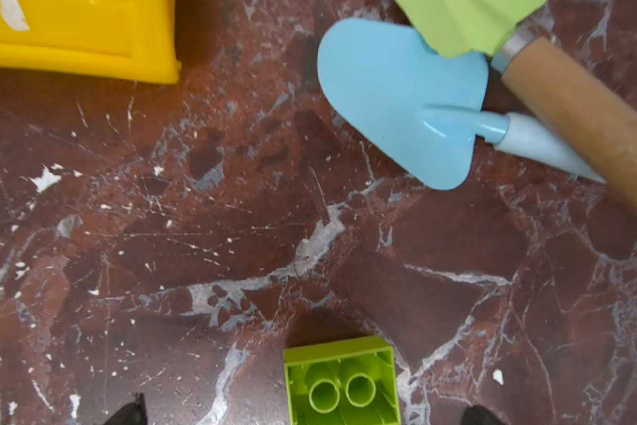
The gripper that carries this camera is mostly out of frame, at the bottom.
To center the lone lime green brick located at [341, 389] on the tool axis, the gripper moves 2.2 centimeters to the right and 4.4 centimeters down.
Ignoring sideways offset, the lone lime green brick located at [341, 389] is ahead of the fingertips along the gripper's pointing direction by 4.5 centimeters.
